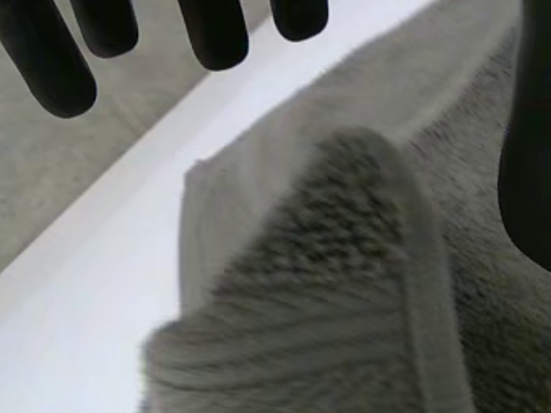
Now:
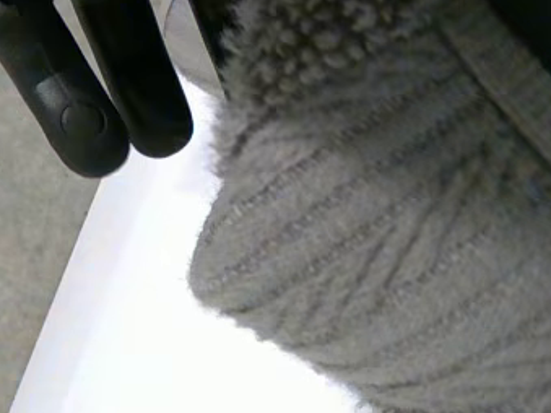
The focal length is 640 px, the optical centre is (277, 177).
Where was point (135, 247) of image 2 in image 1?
out of view
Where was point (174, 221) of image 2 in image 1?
[34, 339]
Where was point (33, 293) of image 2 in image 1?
out of view
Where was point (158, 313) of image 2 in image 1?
out of view
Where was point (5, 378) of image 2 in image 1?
out of view
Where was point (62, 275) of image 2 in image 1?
out of view
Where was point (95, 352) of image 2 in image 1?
out of view
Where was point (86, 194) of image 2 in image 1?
out of view
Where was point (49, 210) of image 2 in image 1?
out of view
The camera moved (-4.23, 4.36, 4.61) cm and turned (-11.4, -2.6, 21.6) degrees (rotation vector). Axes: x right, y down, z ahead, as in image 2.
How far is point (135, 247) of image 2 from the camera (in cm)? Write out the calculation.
Same point in image 1: out of view, so can't triangulate
Estimated depth ≈ 43.9 cm
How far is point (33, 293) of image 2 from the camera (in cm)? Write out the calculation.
Same point in image 1: out of view, so can't triangulate
Estimated depth ≈ 59.9 cm
